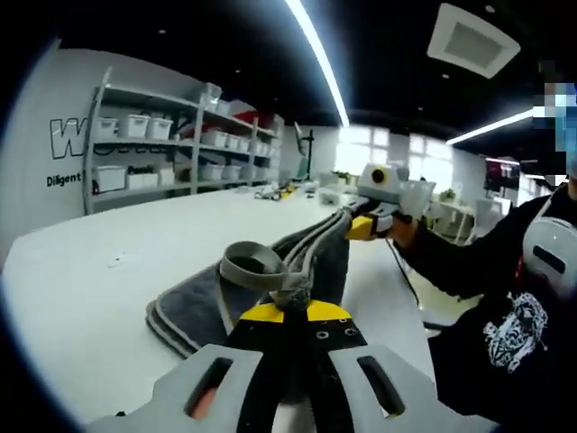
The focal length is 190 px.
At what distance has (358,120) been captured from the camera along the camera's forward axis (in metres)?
5.130

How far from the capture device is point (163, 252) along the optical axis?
14.89 inches

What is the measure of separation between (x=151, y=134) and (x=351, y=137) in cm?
537.1

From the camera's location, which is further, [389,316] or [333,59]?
[333,59]

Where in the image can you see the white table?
(99, 271)

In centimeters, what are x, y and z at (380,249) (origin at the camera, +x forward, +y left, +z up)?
(53.0, -26.6, -10.1)

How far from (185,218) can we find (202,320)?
577 mm

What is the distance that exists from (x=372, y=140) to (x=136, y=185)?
234.15 inches

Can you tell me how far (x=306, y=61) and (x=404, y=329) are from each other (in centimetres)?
374.1

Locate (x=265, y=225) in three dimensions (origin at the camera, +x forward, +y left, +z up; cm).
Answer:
(67.3, 9.5, -3.6)

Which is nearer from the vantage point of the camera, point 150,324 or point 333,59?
point 150,324

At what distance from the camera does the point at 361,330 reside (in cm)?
22.0

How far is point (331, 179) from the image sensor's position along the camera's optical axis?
3.058 m

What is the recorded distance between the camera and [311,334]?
74 millimetres

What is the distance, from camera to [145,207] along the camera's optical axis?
0.758 meters

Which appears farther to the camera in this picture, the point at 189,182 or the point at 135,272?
the point at 189,182

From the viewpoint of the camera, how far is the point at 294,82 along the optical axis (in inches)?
135.78

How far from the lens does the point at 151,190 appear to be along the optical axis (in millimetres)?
1942
